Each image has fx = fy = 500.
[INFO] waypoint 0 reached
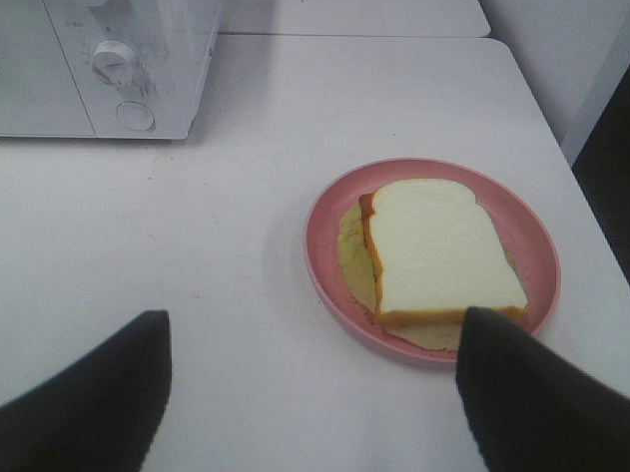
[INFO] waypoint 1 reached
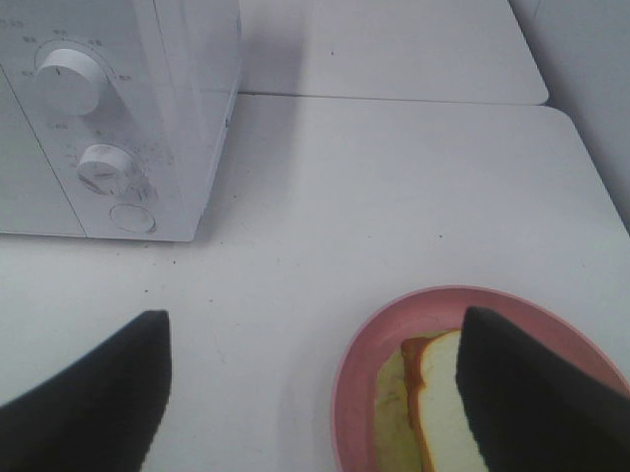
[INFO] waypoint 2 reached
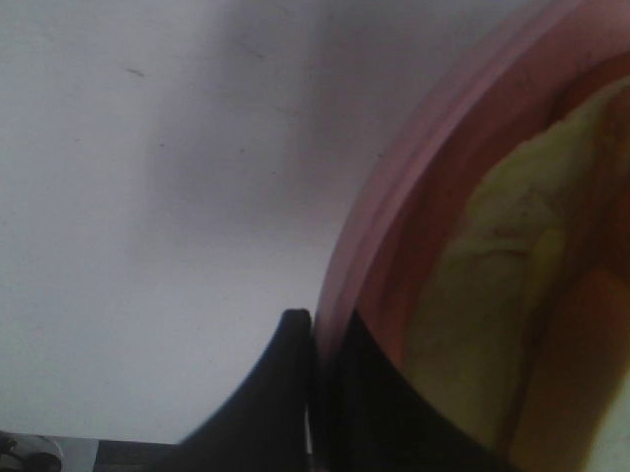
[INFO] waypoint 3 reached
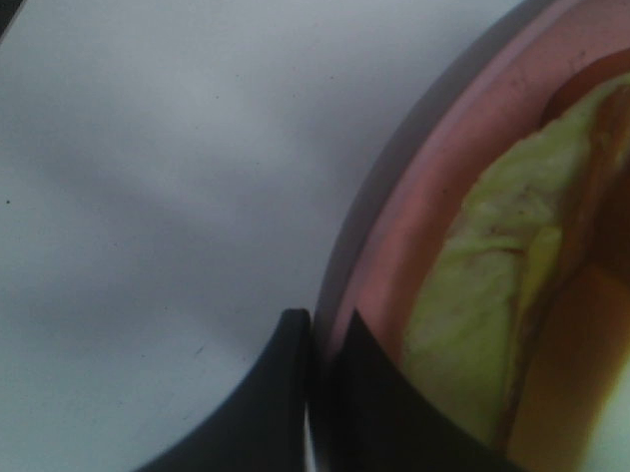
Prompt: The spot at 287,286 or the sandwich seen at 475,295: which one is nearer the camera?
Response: the sandwich seen at 475,295

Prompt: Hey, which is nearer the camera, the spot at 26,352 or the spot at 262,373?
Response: the spot at 262,373

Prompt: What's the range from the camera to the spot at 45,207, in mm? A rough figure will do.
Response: 201 mm

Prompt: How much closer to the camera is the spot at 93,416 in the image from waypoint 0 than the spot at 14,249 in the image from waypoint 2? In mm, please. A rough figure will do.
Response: 107 mm

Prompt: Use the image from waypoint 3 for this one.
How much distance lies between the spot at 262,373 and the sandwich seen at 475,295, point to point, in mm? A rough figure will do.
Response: 57 mm

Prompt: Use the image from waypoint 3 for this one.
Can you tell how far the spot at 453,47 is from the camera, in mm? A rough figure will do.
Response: 224 mm

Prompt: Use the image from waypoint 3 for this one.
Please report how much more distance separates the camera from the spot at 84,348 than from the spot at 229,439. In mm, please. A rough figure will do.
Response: 170 mm

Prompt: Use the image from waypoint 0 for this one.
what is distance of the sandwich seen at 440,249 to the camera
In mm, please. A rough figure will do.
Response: 389 mm

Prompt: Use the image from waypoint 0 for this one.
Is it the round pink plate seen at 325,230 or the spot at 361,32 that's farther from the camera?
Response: the spot at 361,32

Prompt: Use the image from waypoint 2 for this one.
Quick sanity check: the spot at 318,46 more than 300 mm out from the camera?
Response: no

